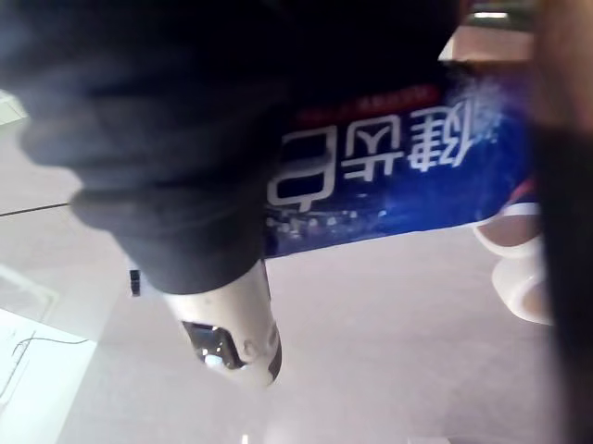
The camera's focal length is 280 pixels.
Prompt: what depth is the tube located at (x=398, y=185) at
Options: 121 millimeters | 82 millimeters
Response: 82 millimeters

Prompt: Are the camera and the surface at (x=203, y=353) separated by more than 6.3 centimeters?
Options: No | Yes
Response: Yes

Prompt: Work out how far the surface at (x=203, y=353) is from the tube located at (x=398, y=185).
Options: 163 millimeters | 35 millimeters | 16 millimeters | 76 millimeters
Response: 76 millimeters

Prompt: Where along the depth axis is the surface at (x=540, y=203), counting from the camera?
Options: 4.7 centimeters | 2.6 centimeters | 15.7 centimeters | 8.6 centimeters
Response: 8.6 centimeters

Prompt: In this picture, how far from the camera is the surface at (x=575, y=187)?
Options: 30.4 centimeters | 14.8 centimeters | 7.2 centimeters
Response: 7.2 centimeters

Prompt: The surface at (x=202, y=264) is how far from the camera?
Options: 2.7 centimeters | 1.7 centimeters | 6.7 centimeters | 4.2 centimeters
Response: 6.7 centimeters

